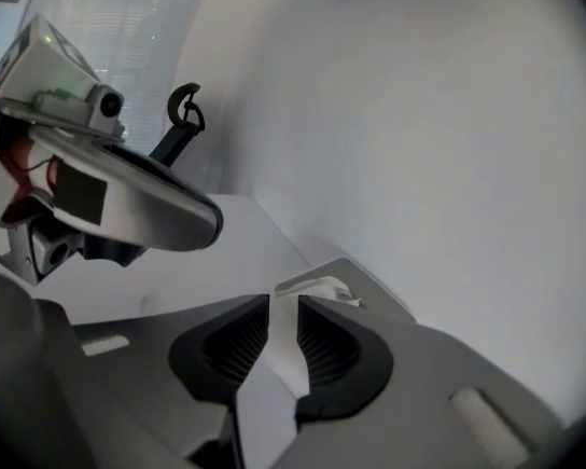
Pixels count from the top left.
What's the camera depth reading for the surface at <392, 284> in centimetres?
18.6 cm
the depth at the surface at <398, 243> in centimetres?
17.9 cm
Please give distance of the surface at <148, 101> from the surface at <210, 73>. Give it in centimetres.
44.9 cm
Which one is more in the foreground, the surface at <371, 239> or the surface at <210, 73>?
the surface at <371, 239>
